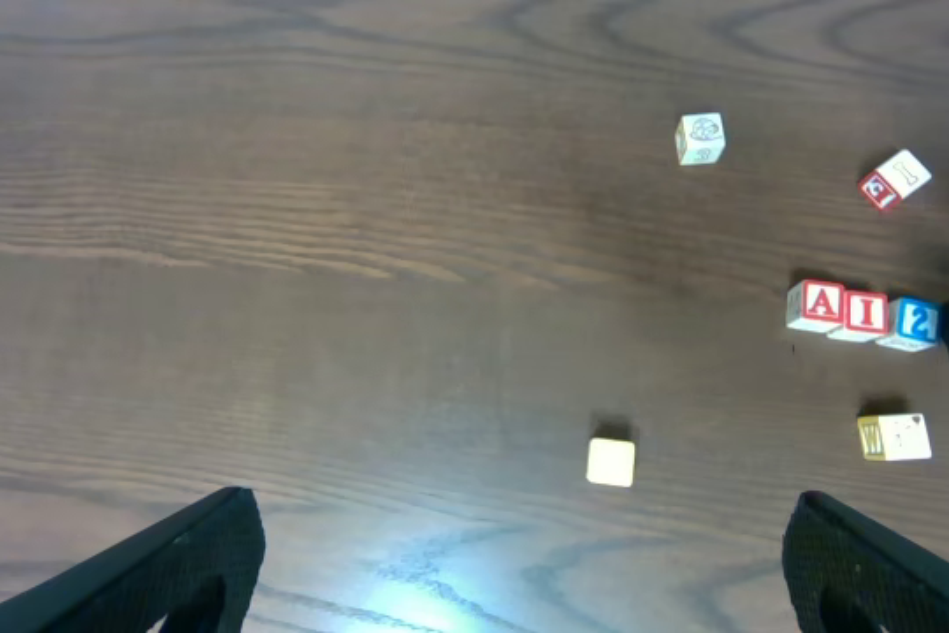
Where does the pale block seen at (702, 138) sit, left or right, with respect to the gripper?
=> Right.
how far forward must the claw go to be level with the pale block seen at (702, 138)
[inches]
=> Around 15.3 inches.
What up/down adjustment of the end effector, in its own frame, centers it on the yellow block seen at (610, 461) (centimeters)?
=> Down: 19.0 centimeters.
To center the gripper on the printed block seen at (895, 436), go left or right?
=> Right.
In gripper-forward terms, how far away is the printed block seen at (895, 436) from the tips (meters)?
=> Around 0.239 meters.
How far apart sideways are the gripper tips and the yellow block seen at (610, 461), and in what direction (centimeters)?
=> Right: 6.4 centimeters.
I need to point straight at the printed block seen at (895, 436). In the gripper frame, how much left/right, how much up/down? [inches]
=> Right: 10.1 inches, down: 6.7 inches.
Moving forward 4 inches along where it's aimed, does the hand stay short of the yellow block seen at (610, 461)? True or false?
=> True.
